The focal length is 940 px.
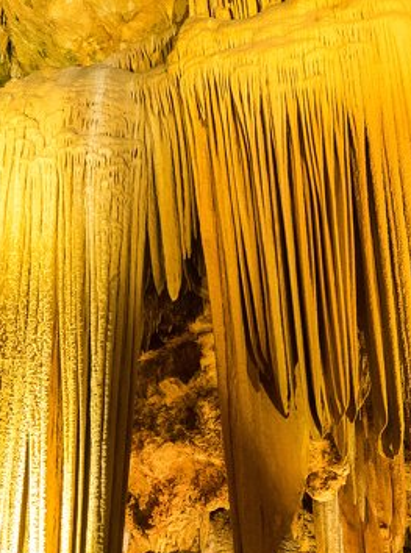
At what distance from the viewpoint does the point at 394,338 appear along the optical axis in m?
4.41

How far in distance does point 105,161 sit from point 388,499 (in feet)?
12.2

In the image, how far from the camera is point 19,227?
5126 millimetres

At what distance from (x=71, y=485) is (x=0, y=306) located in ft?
3.41

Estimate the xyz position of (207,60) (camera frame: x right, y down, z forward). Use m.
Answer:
(0.01, -1.17, 5.06)

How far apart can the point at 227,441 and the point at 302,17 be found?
7.28 ft

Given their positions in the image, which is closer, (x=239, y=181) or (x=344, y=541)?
(x=239, y=181)

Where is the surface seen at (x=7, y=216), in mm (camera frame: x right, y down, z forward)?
(-1095, -333, 5160)

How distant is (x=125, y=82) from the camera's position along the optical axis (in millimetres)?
5391

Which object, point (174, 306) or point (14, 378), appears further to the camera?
point (174, 306)

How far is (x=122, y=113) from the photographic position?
5.26 meters

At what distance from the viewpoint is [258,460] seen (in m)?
5.05

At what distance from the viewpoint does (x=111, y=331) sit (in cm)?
490

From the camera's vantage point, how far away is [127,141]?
17.2 ft

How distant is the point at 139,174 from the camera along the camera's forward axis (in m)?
5.26

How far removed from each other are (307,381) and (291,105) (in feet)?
4.64

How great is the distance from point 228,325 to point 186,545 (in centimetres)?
453

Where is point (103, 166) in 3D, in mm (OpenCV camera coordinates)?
(-562, -610, 5174)

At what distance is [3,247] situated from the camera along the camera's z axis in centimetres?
514

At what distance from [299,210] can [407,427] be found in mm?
1196

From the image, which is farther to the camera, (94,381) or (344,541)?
(344,541)
